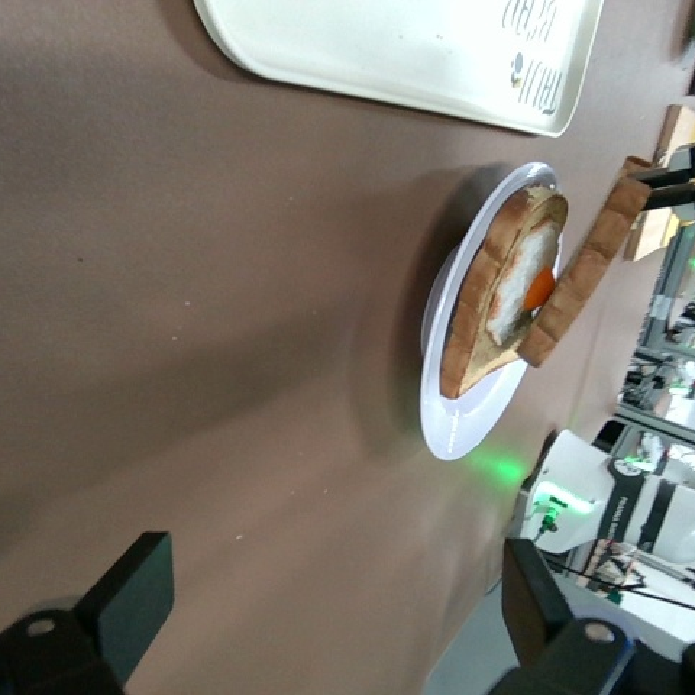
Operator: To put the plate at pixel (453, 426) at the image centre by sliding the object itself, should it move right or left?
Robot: left
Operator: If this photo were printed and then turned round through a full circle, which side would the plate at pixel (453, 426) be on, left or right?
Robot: right
